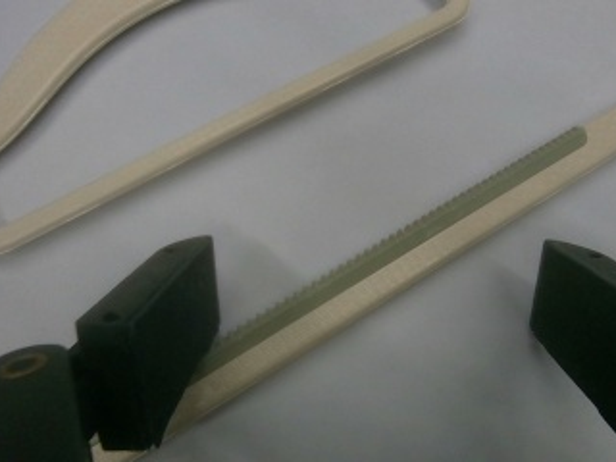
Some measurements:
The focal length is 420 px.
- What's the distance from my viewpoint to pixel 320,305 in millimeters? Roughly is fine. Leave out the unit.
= 101
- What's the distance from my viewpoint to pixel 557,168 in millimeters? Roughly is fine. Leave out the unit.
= 110
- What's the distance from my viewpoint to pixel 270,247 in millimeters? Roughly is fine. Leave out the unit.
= 109
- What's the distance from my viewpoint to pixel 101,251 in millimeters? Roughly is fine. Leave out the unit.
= 110
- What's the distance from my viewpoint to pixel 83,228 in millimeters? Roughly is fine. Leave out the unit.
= 112
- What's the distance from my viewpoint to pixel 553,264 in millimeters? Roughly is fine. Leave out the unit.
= 78
